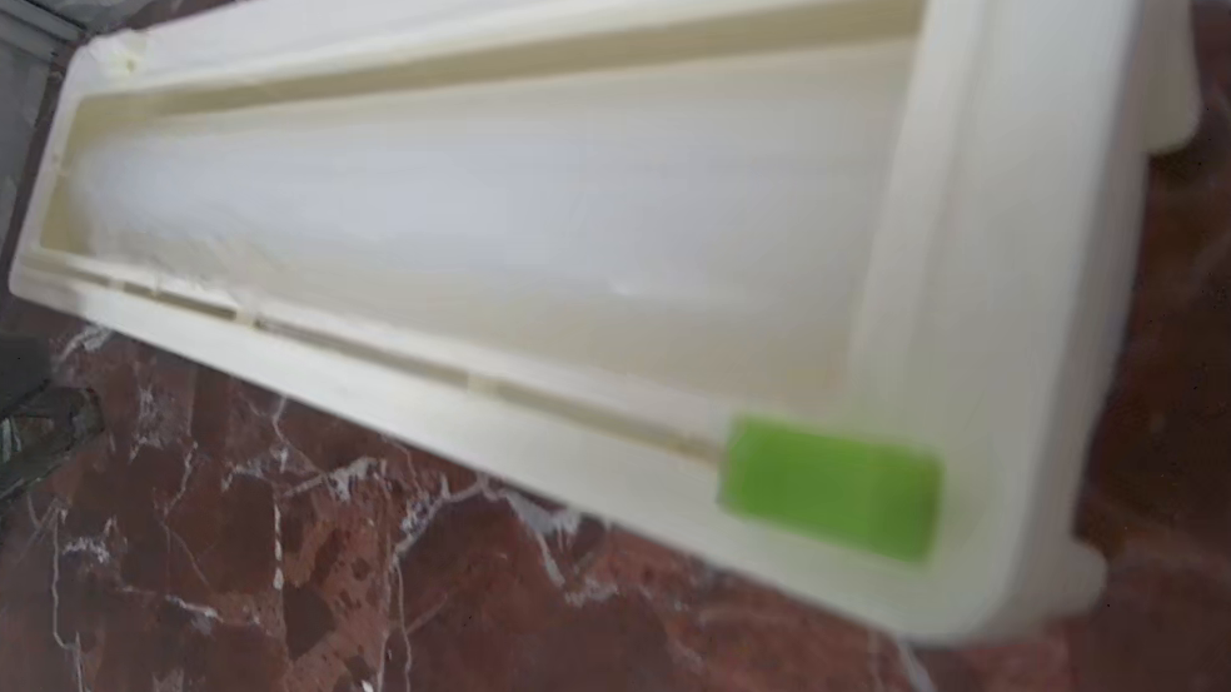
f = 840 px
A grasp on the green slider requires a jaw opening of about 1 centimetre.
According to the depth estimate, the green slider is 9 centimetres from the camera.
